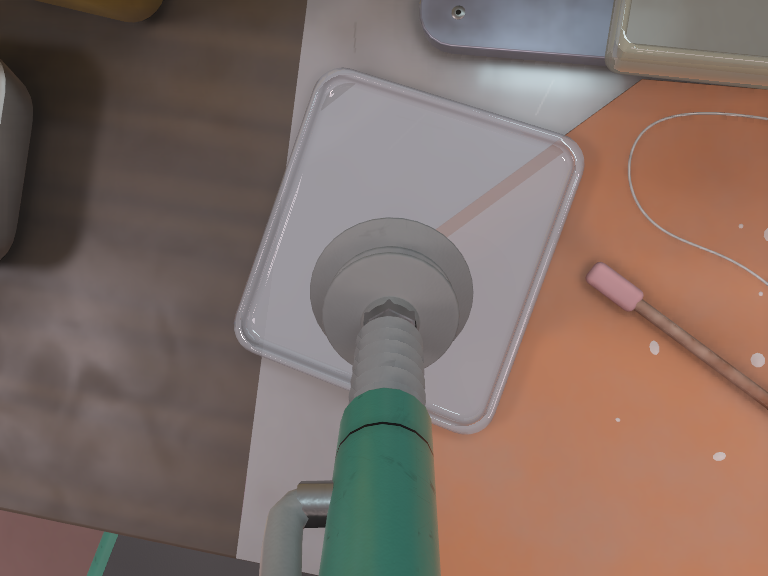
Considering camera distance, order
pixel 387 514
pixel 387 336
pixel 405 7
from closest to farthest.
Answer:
pixel 387 514
pixel 387 336
pixel 405 7

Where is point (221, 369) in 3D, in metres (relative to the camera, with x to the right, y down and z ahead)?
(-0.057, 0.029, 0.244)

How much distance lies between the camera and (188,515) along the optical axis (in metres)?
0.246

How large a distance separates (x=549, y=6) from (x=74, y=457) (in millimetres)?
226

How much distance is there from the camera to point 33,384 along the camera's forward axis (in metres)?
0.255

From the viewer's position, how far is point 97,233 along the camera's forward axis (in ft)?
0.823

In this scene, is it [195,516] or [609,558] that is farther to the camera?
[195,516]

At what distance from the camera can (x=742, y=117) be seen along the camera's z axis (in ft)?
0.704

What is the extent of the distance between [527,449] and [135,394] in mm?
139

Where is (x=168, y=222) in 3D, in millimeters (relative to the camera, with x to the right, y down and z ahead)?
(-77, -23, 246)

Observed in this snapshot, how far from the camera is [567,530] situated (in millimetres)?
224

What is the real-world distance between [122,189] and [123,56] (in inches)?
1.88

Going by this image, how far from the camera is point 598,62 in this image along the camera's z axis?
8.60 inches

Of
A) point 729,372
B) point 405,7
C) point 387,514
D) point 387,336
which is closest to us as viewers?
point 387,514

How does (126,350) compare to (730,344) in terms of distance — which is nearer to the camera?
(730,344)

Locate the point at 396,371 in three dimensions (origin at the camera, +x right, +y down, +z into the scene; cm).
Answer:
(0.3, 1.7, 14.0)

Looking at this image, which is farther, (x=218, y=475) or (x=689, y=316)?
(x=218, y=475)

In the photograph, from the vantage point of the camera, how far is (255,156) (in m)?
0.241

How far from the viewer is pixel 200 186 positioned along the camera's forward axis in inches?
9.62

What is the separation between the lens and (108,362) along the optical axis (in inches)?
9.86

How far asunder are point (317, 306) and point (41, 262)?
12.6 cm

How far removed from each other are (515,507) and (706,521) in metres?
0.059

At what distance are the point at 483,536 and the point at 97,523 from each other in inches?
5.47
